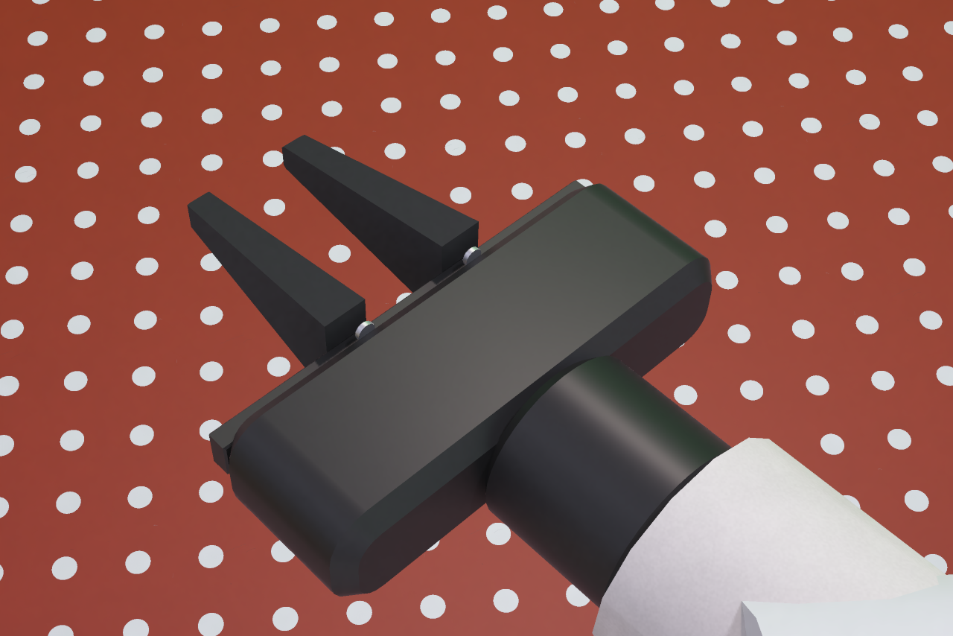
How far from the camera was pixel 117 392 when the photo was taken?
4.089 feet

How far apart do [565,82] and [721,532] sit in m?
1.180

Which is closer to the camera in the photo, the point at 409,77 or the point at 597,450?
the point at 597,450

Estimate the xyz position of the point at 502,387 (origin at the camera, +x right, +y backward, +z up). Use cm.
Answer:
(0.6, -33.1, -1.5)

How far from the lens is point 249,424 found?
1.066ft

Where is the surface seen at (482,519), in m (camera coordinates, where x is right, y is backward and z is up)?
(0.005, -1.189, -0.159)

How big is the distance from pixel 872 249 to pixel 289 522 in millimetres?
1100

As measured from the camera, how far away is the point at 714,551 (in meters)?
0.292

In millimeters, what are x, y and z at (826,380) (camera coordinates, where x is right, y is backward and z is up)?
(294, -1264, -53)

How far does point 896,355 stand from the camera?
1.279 metres

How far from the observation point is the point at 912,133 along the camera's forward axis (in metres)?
1.414

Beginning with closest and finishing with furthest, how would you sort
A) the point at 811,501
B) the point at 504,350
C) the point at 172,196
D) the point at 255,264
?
the point at 811,501, the point at 504,350, the point at 255,264, the point at 172,196

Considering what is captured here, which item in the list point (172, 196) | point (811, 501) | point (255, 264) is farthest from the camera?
point (172, 196)

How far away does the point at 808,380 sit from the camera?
4.147 ft

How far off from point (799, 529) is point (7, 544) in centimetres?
98.6

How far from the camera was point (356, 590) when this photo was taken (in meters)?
0.320

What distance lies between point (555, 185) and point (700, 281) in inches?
40.23

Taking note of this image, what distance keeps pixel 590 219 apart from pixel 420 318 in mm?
52

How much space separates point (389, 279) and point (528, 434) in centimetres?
99.9

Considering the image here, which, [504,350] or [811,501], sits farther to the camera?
[504,350]

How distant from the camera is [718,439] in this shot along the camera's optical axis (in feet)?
1.055

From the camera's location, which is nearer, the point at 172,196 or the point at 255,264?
the point at 255,264

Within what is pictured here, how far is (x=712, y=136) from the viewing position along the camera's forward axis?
140.8 cm
